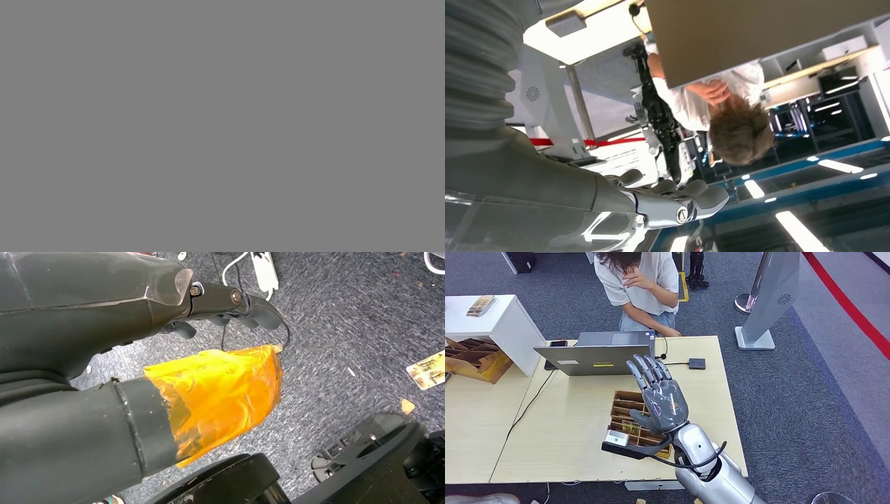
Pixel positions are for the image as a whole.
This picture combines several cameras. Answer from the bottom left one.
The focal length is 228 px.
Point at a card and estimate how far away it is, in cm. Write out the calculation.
Pixel: (427, 370)
Edges: (425, 359), (437, 384)
Apparent size = √((437 − 425)² + (384 − 359)²) = 28 px
Actual size ≈ 5.0 cm
Distance = focal length × actual size ÷ apparent size = 228 × 5.0 ÷ 28 = 40.7 cm
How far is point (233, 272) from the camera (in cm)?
70.5
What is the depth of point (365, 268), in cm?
50.0
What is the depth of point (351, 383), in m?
0.502
